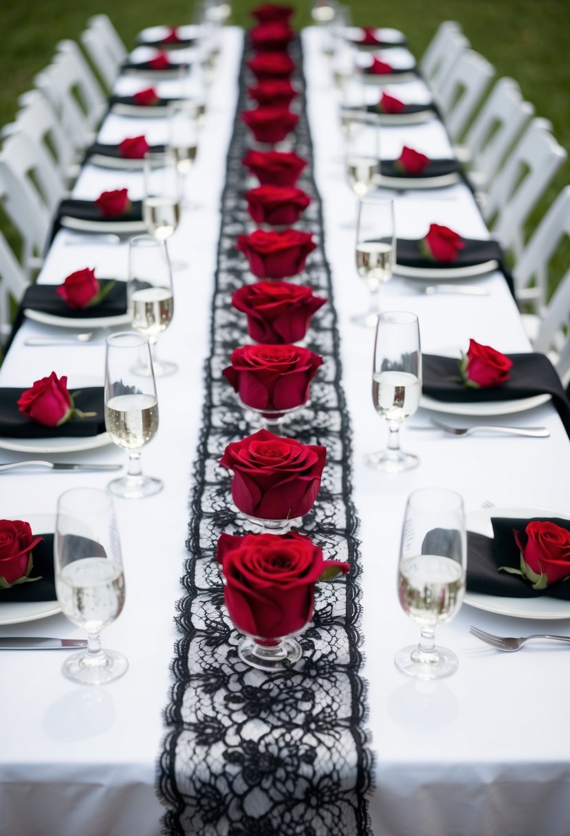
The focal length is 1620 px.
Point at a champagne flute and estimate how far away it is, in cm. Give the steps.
Position in the image: (89, 579)
Edge pixels: (84, 487), (97, 683)
Size in pixels = √((97 - 84)² + (683 - 487)²) = 196 px
True size ≈ 20.9 cm
Depth = focal length × true size / size in pixels = 1620 × 20.9 / 196 = 172.7 cm
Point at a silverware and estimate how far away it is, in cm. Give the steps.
Position in the image: (493, 429)
Edge pixels: (434, 425), (549, 432)
Size in pixels = √((549 - 434)² + (432 - 425)²) = 115 px
True size ≈ 16.1 cm
Depth = focal length × true size / size in pixels = 1620 × 16.1 / 115 = 226.8 cm
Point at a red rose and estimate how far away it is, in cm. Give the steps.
Position in the image: (272, 580)
Edge pixels: (224, 588), (348, 570)
Size in pixels = √((348 - 224)² + (588 - 570)²) = 125 px
True size ≈ 13.4 cm
Depth = focal length × true size / size in pixels = 1620 × 13.4 / 125 = 173.7 cm
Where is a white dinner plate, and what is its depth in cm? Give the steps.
Position in the image: (445, 271)
Edge pixels: (394, 270), (496, 269)
Size in pixels = √((496 - 394)² + (270 - 269)²) = 102 px
True size ≈ 17.3 cm
Depth = focal length × true size / size in pixels = 1620 × 17.3 / 102 = 274.8 cm
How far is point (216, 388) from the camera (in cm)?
237.4
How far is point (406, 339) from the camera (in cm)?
208.3
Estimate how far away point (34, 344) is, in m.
2.501
